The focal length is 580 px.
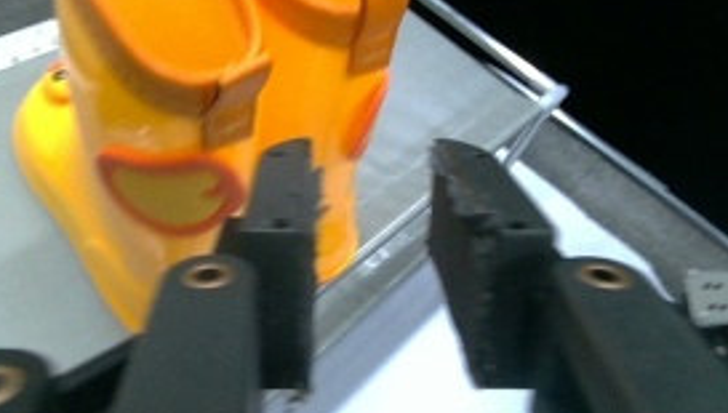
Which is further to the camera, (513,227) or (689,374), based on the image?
(513,227)

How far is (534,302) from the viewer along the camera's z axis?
0.274ft

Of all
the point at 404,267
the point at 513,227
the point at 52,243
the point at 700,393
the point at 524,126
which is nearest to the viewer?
the point at 700,393

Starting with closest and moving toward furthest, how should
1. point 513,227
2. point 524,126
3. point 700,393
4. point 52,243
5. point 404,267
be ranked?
point 700,393, point 513,227, point 52,243, point 524,126, point 404,267

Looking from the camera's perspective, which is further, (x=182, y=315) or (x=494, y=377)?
(x=494, y=377)

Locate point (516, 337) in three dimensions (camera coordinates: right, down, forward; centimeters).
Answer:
(2.2, 1.9, 8.5)

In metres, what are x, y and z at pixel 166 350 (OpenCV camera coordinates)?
(-0.021, 0.016, 0.062)

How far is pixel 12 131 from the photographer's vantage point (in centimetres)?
33.2

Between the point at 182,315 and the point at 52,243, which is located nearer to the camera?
the point at 182,315

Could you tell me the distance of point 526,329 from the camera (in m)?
0.085

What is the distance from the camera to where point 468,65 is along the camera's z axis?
0.474m

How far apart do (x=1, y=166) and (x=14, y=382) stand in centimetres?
31.5

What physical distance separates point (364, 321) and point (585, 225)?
0.973 ft

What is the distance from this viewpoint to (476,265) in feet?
0.276

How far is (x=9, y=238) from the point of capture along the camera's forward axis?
0.981ft

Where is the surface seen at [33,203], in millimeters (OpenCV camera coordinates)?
(-184, -1, 312)

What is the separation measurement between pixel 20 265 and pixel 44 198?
3.7cm

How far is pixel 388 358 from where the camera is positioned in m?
0.509

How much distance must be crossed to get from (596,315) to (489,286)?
1.6 cm

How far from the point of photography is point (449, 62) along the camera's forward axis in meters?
0.471

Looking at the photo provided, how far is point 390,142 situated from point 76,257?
0.705ft

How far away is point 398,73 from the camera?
1.481 ft
